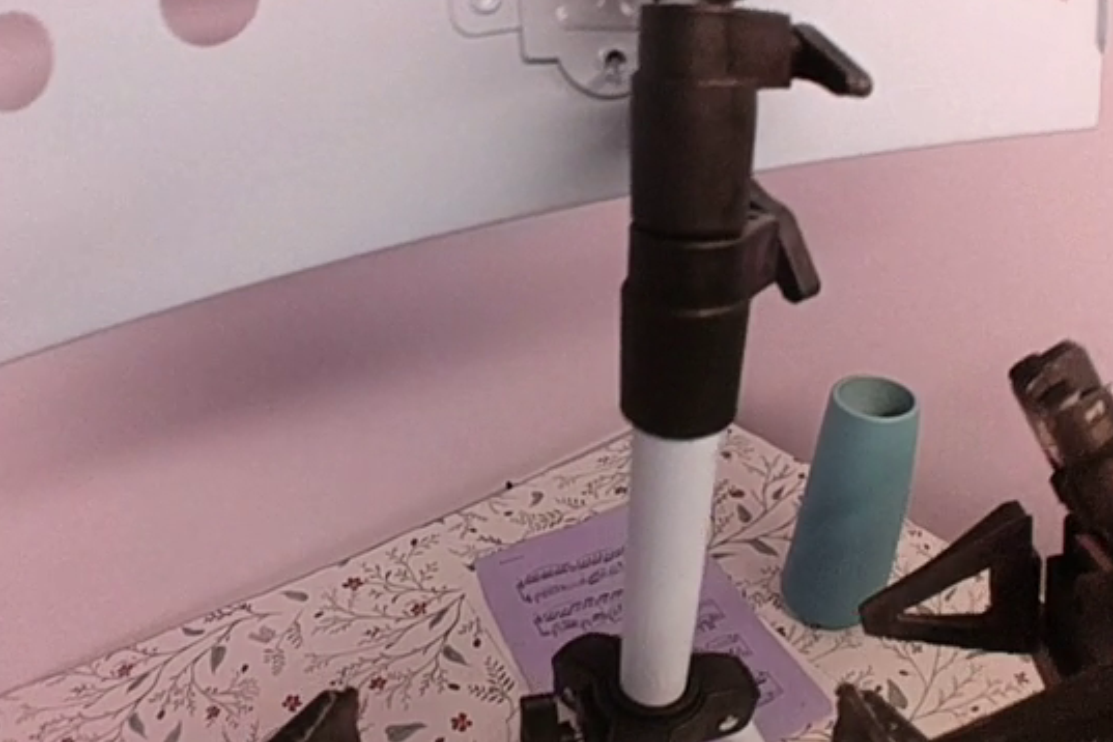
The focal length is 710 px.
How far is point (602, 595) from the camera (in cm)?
61.8
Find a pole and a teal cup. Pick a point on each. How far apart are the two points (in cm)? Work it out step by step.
Pole: at (668, 531), depth: about 15.0 cm
Teal cup: at (850, 496), depth: about 51.1 cm
Offset across the image: about 18.9 cm
Depth offset = 51.1 - 15.0 = 36.1 cm
Distance = sqrt(offset across the image^2 + depth offset^2) = sqrt(18.9^2 + 36.1^2) = 40.7 cm
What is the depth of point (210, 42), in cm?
11.0
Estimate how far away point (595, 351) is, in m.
0.807
